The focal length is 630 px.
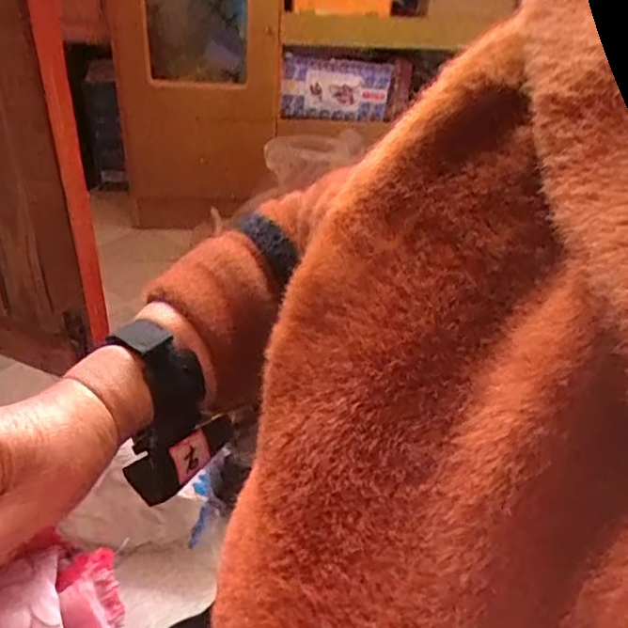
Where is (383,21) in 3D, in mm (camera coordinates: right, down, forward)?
(125, -531, 1141)

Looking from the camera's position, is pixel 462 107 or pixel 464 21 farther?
pixel 464 21

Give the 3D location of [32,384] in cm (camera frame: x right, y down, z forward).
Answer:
(-46.3, 11.5, 103.7)

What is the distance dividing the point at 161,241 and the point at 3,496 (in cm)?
110.2

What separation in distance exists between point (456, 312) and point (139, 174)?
1.097 m

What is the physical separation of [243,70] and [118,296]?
0.503 metres

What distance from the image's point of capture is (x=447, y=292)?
193 millimetres

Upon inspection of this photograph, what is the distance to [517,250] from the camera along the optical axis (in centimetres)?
18.9

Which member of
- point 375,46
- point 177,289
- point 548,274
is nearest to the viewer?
point 548,274

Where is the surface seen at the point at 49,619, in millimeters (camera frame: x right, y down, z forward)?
(-123, 142, 293)

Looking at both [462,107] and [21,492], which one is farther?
[21,492]

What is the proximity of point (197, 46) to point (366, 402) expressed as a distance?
1169mm

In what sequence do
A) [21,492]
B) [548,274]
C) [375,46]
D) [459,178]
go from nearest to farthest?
[548,274]
[459,178]
[21,492]
[375,46]

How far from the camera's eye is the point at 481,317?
187mm

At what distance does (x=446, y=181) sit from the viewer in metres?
0.209

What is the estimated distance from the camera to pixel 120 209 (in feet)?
4.445

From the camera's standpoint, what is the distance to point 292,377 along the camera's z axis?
20.1 centimetres

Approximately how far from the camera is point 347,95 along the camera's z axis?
1248 mm

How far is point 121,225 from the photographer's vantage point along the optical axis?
1.341 m

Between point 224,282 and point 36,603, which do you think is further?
point 224,282

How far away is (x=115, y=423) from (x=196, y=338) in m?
0.066

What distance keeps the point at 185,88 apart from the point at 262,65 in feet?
0.647

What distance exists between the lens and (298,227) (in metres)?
0.407
